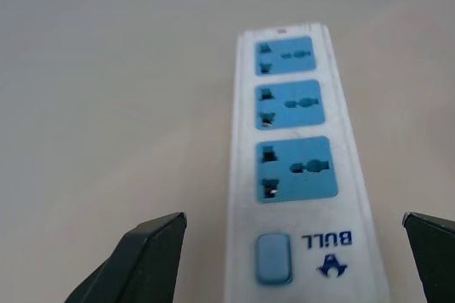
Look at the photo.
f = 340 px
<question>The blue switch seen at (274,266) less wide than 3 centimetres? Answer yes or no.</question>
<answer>yes</answer>
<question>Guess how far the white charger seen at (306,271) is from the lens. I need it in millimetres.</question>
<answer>115 millimetres</answer>
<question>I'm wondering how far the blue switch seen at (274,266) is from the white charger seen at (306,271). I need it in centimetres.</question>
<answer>1.1 centimetres</answer>
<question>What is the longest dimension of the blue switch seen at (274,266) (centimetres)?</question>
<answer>1.9 centimetres</answer>
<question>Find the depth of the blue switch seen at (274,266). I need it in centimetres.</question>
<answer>11.5 centimetres</answer>
